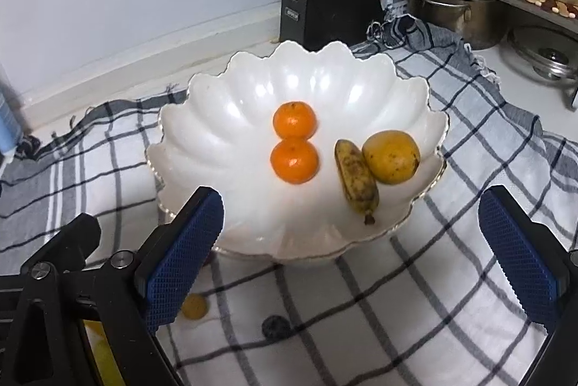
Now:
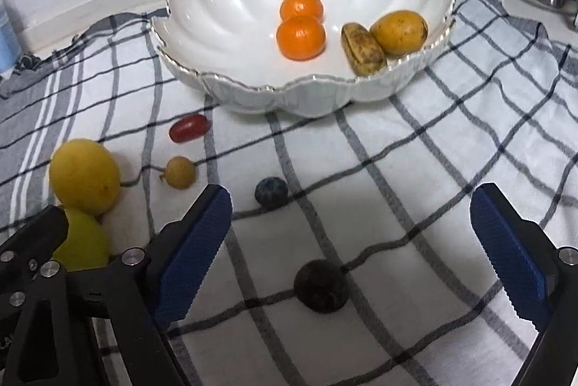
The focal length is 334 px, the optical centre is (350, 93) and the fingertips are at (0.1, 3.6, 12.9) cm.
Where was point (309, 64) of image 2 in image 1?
[304, 188]
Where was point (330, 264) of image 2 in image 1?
out of view
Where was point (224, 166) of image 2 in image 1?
[232, 299]
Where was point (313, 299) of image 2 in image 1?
out of view
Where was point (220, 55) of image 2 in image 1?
[217, 171]
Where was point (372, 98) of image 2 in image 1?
[365, 238]
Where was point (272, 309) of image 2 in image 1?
out of view
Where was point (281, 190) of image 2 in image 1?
[284, 330]
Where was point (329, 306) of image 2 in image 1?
out of view
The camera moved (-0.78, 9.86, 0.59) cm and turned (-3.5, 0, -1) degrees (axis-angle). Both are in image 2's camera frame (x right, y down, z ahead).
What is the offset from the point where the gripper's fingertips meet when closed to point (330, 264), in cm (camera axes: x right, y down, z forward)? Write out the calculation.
Match in image 1: out of view, so can't triangulate
Estimated depth ≈ 15.7 cm
Right of the camera ≈ -1.0 cm
Down from the camera ≈ 8.8 cm
Offset = (right, down, depth) - fingertips = (-1.0, 8.8, 15.7) - (0.1, 3.6, 12.9) = (-1.1, 5.2, 2.8) cm
Would closing now pinch that exact spot? no
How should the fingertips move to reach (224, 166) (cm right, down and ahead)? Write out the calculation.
Match in image 1: (232, 299)
Lens distortion: too large to triangulate
Estimated depth ≈ 22.7 cm
Right of the camera ≈ -9.2 cm
Down from the camera ≈ 5.3 cm
Offset = (right, down, depth) - fingertips = (-9.2, 5.3, 22.7) - (0.1, 3.6, 12.9) = (-9.3, 1.7, 9.8) cm
Would closing now pinch that exact spot? no
